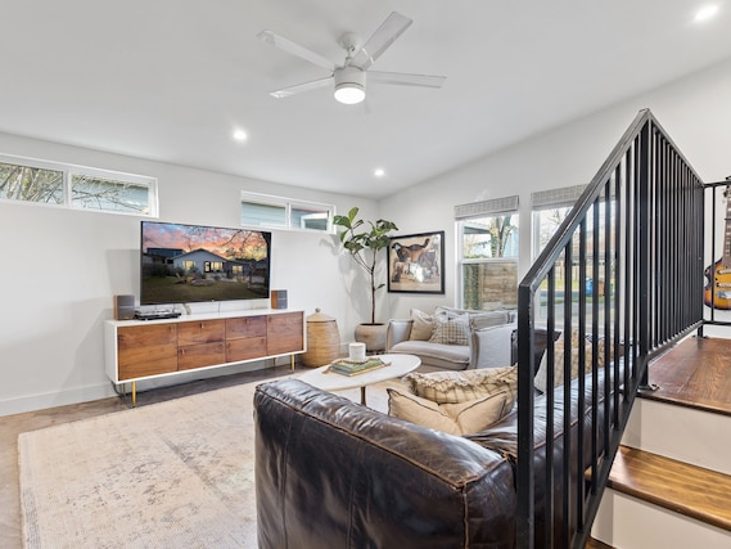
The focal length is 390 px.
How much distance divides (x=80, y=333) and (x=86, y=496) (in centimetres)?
203

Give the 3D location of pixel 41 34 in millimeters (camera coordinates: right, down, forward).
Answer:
(-1860, -1379, 2203)

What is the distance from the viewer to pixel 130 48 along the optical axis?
2.39 meters

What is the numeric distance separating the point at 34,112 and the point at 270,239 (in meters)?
2.39

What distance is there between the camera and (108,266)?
12.3 feet

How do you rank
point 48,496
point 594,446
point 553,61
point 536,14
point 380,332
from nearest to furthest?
point 594,446, point 48,496, point 536,14, point 553,61, point 380,332

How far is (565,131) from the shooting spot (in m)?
4.20

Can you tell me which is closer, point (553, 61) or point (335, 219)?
point (553, 61)

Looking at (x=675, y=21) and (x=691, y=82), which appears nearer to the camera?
(x=675, y=21)

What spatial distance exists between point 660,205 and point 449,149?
3.23 meters

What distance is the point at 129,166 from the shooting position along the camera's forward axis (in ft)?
12.7

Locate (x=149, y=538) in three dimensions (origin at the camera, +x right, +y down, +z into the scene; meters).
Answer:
(-0.99, 1.20, 1.77)

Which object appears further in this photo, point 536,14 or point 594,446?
point 536,14

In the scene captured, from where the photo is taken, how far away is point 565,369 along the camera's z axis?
0.83 m

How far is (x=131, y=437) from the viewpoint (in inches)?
111

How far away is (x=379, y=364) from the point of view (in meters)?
3.04

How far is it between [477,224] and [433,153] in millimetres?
1127

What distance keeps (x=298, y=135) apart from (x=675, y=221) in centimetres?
309

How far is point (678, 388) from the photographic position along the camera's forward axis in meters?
1.43

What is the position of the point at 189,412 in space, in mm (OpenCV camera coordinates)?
(-1515, 1180, 3330)

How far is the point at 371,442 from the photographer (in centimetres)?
97

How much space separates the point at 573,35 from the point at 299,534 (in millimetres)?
3313

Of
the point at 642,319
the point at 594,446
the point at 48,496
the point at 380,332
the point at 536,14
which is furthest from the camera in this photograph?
the point at 380,332
